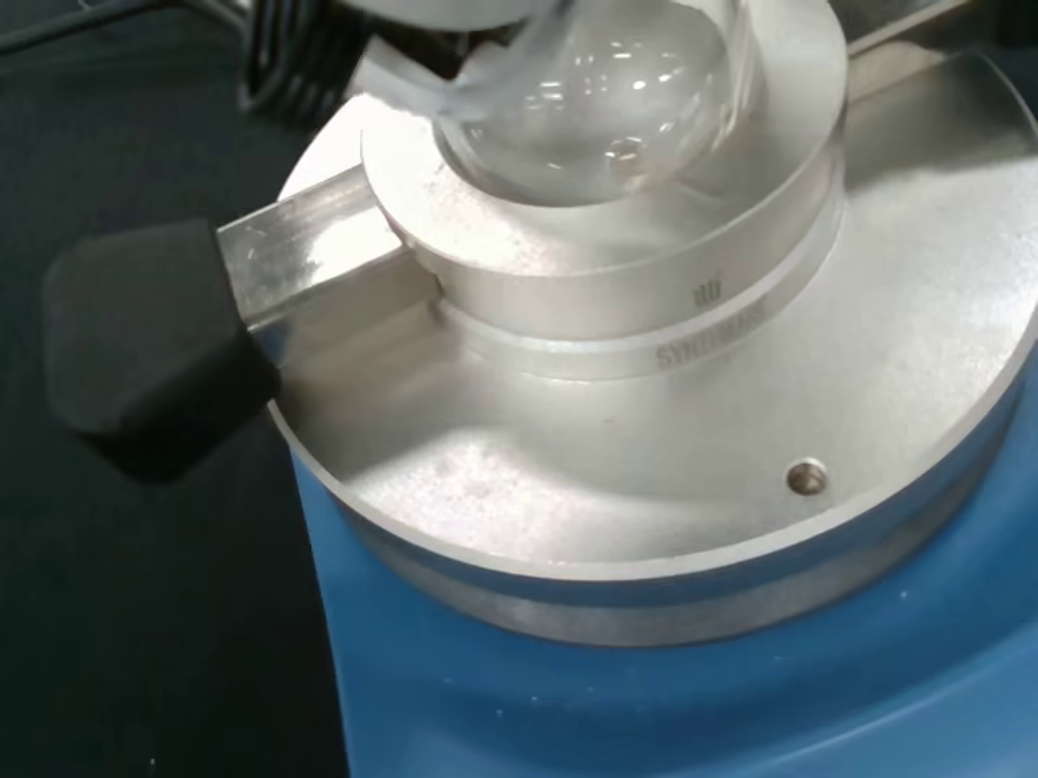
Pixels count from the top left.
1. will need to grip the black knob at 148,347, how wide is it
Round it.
0.03 m
